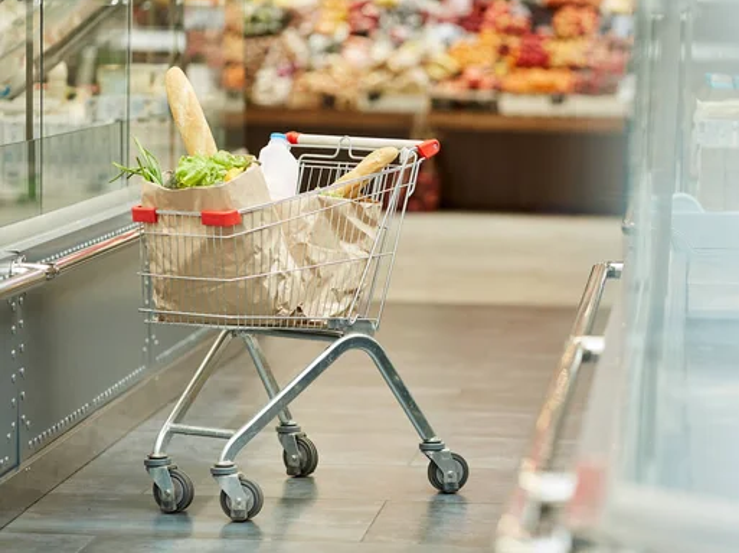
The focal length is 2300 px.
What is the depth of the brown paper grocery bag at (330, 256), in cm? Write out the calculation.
Endpoints: (326, 195), (326, 318)
Real span ≈ 29.6 cm
Span in the image = 318 - 195 = 123 px
Depth = focal length · real span / span in the image = 2300 · 29.6 / 123 = 553.5 cm
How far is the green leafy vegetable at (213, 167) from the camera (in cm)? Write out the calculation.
Endpoints: (172, 174), (255, 161)
Real span ≈ 19.7 cm
Span in the image = √((255 - 172)² + (174 - 161)²) = 84 px
Depth = focal length · real span / span in the image = 2300 · 19.7 / 84 = 539.4 cm
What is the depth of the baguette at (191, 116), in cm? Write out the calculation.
Endpoints: (170, 67), (205, 155)
Real span ≈ 24.1 cm
Span in the image = √((205 - 170)² + (155 - 67)²) = 95 px
Depth = focal length · real span / span in the image = 2300 · 24.1 / 95 = 583.5 cm
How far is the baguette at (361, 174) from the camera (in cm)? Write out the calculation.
Endpoints: (338, 197), (391, 146)
Real span ≈ 17.9 cm
Span in the image = √((391 - 338)² + (197 - 146)²) = 74 px
Depth = focal length · real span / span in the image = 2300 · 17.9 / 74 = 556.4 cm
